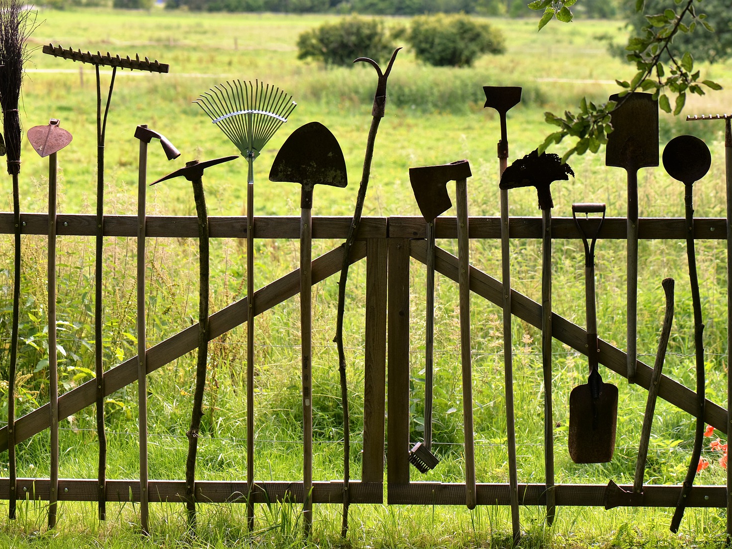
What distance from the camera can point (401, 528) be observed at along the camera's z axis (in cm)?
678

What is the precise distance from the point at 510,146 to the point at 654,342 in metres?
15.0

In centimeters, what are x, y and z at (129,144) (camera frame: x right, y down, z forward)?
(-404, -222, 2672)

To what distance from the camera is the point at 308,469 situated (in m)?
6.57

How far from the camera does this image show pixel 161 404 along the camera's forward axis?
902 centimetres

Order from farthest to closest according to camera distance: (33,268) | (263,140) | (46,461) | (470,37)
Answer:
(470,37) > (33,268) > (46,461) > (263,140)

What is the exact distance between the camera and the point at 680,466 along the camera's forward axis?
7.57 m

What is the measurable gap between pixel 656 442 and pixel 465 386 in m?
1.78

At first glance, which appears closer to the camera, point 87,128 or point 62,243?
point 62,243

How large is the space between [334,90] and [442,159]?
11.2 meters

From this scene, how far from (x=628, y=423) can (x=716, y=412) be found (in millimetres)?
2324

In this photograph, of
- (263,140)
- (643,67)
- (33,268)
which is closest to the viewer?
(643,67)

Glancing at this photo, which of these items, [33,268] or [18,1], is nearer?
[18,1]

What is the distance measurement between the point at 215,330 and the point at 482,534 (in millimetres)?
1450

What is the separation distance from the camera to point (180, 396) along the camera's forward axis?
9.09 m

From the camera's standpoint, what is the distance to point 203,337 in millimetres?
6582

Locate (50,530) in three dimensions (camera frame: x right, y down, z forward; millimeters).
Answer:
(-1343, 1088, 6674)

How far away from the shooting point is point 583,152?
410cm

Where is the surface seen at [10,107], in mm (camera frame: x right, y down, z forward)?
(-1445, -681, 6386)

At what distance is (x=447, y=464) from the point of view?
322 inches

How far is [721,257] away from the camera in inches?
501

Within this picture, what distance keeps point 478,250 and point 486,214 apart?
1577 mm

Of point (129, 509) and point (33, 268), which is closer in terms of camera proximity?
point (129, 509)
